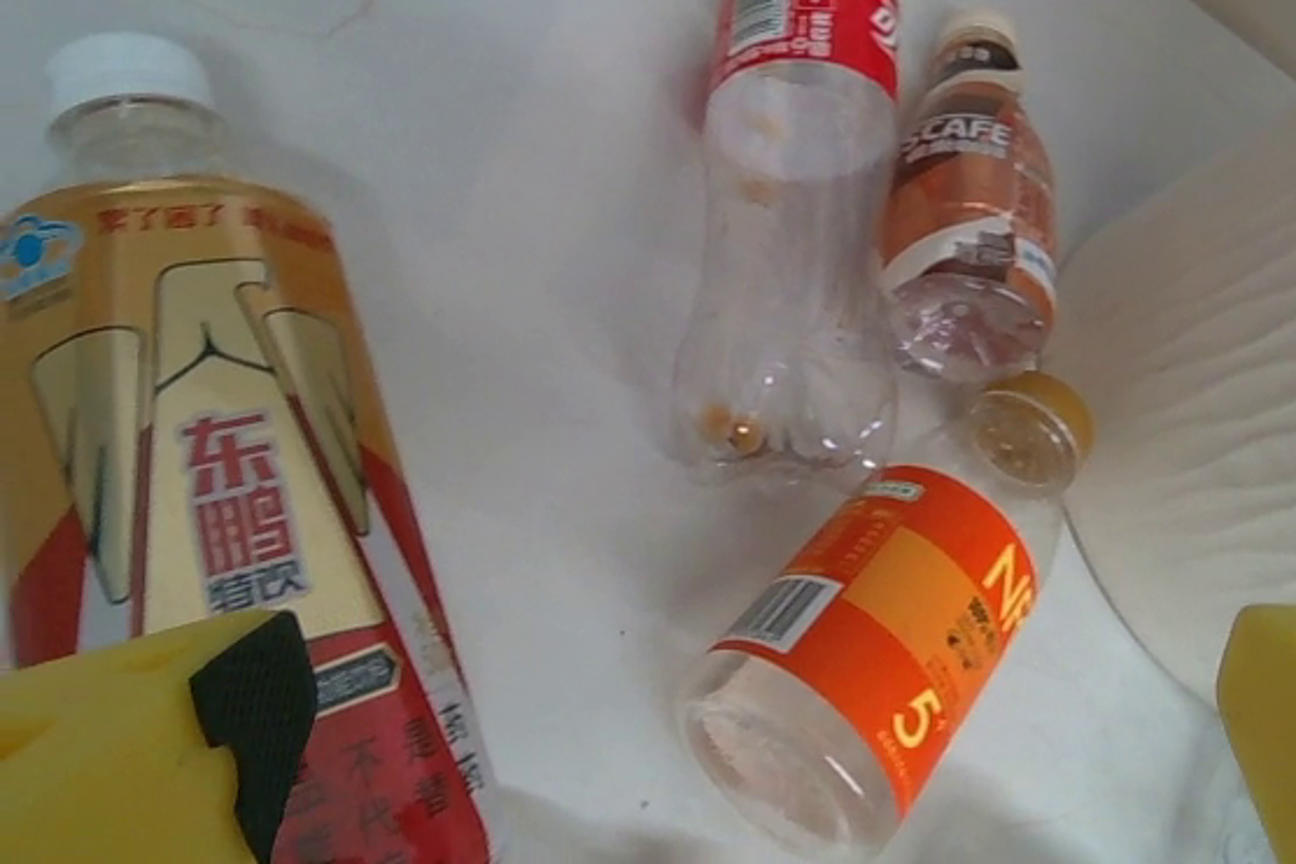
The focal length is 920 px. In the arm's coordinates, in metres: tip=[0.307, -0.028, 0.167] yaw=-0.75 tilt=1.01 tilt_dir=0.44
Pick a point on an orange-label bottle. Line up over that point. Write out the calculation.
Orange-label bottle: at (893, 615)
Going straight down, the gripper lands at: (438, 715)
Offset right in the picture ≈ 0.088 m
Offset up in the picture ≈ 0.020 m
Picture right, in the arm's axes = (cos(yaw), sin(yaw)) = (cos(-0.75), sin(-0.75)) = (0.732, -0.682)
Picture up, in the arm's axes = (-sin(yaw), cos(yaw)) = (0.682, 0.732)
Move = offset right × picture right + offset up × picture up = 0.088 × (0.732, -0.682) + 0.020 × (0.682, 0.732) = (0.078, -0.045) m
Target = tip + move = (0.307, -0.028) + (0.078, -0.045) = (0.385, -0.073) m
Distance to move = √(0.078² + (-0.045)²) = 0.090 m
Lined up before the move (within 0.02 m)? 0.090 ≥ 0.02, so no
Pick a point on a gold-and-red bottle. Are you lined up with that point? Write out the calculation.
Gold-and-red bottle: at (199, 464)
Going straight down, the gripper lands at: (438, 715)
Offset right in the picture ≈ -0.058 m
Offset up in the picture ≈ 0.035 m
Picture right, in the arm's axes = (cos(yaw), sin(yaw)) = (cos(-0.75), sin(-0.75)) = (0.732, -0.682)
Picture up, in the arm's axes = (-sin(yaw), cos(yaw)) = (0.682, 0.732)
Move = offset right × picture right + offset up × picture up = -0.058 × (0.732, -0.682) + 0.035 × (0.682, 0.732) = (-0.019, 0.065) m
Target = tip + move = (0.307, -0.028) + (-0.019, 0.065) = (0.288, 0.037) m
Distance to move = √((-0.019)² + 0.065²) = 0.068 m
Lined up (within 0.02 m)? 0.068 ≥ 0.02, so no
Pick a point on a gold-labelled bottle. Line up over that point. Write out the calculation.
Gold-labelled bottle: at (970, 215)
Going straight down, the gripper lands at: (438, 715)
Offset right in the picture ≈ 0.127 m
Offset up in the picture ≈ 0.141 m
Picture right, in the arm's axes = (cos(yaw), sin(yaw)) = (cos(-0.75), sin(-0.75)) = (0.732, -0.682)
Picture up, in the arm's axes = (-sin(yaw), cos(yaw)) = (0.682, 0.732)
Move = offset right × picture right + offset up × picture up = 0.127 × (0.732, -0.682) + 0.141 × (0.682, 0.732) = (0.189, 0.017) m
Target = tip + move = (0.307, -0.028) + (0.189, 0.017) = (0.496, -0.011) m
Distance to move = √(0.189² + 0.017²) = 0.190 m
Lined up before the move (within 0.02 m)? 0.190 ≥ 0.02, so no
